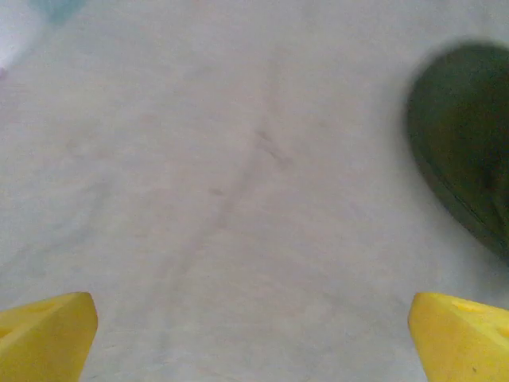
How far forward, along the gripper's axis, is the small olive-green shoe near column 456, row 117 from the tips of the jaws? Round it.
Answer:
Approx. 5 in
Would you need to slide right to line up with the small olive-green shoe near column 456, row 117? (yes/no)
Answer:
Yes
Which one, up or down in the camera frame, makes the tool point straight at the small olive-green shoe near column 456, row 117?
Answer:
Up
